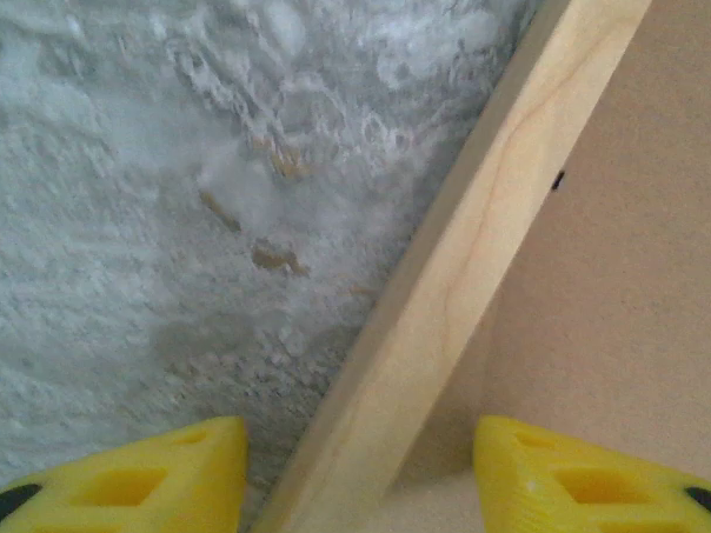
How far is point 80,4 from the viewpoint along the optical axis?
81 mm

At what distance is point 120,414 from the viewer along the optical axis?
8.9 cm

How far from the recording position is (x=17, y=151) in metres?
0.081

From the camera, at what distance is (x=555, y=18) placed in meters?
0.090

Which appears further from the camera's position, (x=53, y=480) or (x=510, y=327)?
(x=510, y=327)

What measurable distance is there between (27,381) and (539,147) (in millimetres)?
105

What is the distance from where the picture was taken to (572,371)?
0.108 metres

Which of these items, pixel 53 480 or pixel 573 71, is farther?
pixel 573 71

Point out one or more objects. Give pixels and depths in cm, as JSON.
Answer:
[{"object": "board", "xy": [629, 245], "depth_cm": 10.8}]

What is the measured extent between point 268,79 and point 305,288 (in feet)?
0.137

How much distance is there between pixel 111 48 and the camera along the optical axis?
0.271 ft

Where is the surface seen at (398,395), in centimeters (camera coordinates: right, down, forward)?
(0.8, 2.4, 8.5)

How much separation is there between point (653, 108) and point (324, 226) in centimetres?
8.4

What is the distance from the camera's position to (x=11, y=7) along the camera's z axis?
7.9 centimetres

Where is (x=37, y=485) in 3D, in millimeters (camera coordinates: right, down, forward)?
(-44, 30, 63)

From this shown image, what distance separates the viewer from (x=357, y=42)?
92mm

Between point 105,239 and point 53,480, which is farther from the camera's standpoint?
point 105,239

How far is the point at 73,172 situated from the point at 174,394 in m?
0.046
